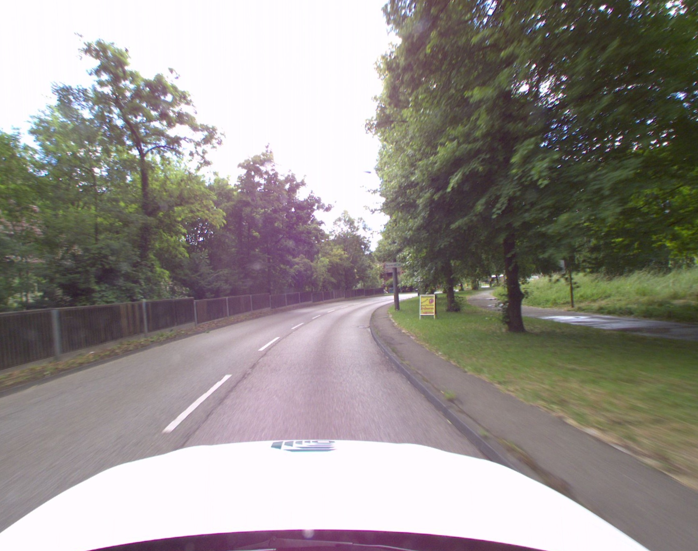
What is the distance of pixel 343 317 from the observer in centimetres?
2324

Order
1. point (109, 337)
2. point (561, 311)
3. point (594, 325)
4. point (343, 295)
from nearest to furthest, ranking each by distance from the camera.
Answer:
point (109, 337)
point (594, 325)
point (561, 311)
point (343, 295)

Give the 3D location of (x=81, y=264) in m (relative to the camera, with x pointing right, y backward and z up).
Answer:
(-8.06, -10.85, 0.34)

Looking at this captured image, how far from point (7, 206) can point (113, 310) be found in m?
9.11

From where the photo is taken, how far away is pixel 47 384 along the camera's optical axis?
6.24 m

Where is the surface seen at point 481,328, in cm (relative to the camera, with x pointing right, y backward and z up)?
(408, -1308, -166)

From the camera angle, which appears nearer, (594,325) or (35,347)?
(35,347)

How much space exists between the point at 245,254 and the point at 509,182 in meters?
21.8

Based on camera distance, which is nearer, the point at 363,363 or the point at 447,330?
the point at 363,363

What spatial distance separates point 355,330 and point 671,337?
911 cm

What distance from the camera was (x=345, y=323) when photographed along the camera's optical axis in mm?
19114

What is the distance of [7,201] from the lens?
15501 mm

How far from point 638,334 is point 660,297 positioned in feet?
33.4

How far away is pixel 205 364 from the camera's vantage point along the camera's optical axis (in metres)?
8.06

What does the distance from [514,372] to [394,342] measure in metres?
4.89

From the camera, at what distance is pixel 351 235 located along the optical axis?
2119 inches

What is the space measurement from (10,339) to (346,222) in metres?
50.0

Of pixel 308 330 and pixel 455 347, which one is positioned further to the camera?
pixel 308 330

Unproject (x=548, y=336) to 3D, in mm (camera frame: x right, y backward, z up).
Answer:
(5106, -11038, -1595)

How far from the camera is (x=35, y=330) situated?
6.89 meters

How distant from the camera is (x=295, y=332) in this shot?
48.7 feet

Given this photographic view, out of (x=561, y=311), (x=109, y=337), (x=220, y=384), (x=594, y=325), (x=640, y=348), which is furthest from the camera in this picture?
(x=561, y=311)

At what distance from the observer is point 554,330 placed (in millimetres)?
12328
